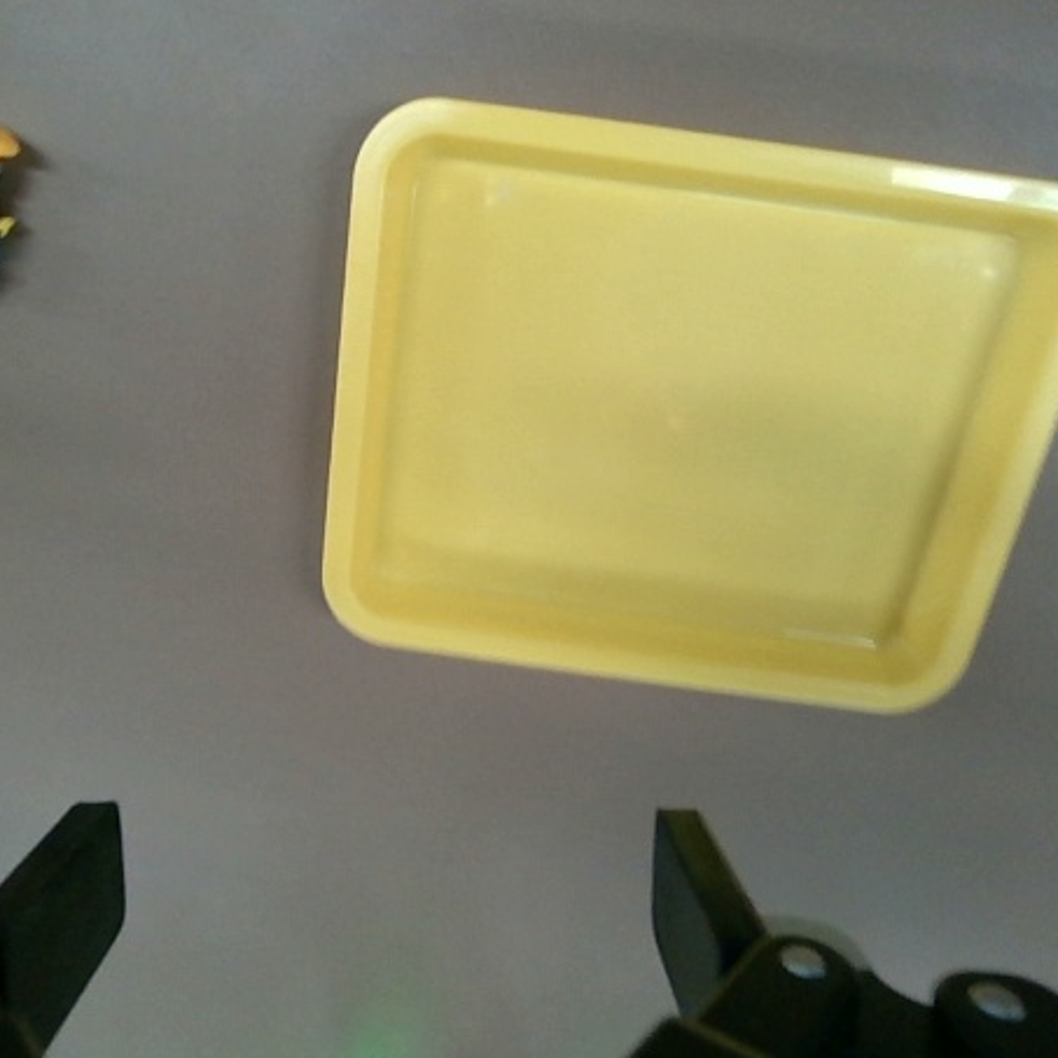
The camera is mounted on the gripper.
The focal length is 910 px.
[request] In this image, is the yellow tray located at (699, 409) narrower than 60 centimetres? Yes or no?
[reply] yes
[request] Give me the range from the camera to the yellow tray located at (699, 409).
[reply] 0.447 metres
